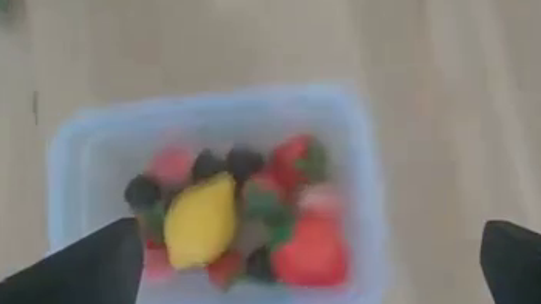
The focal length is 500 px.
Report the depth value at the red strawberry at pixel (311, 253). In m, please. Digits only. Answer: 0.292
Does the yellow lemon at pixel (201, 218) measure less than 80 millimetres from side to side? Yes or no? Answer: Yes.
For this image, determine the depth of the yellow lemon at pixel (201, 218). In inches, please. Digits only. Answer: 11.8
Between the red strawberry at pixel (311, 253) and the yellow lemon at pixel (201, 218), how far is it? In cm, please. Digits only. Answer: 6.8
